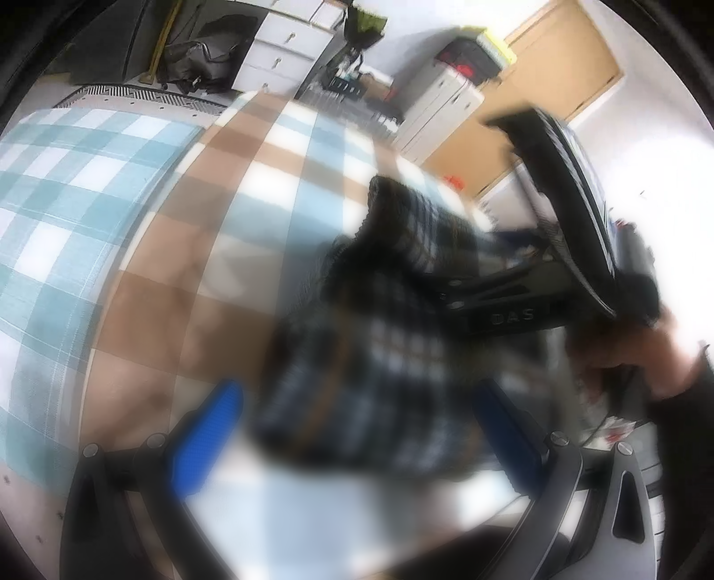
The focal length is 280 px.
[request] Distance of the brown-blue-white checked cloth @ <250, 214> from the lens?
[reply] 9.4 in
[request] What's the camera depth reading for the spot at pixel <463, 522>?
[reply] 7.9 in
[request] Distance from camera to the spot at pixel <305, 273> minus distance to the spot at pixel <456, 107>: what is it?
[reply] -31.8 in
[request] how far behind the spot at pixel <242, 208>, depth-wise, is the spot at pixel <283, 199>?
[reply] 1.4 in
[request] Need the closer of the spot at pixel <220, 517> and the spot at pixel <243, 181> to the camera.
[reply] the spot at pixel <220, 517>
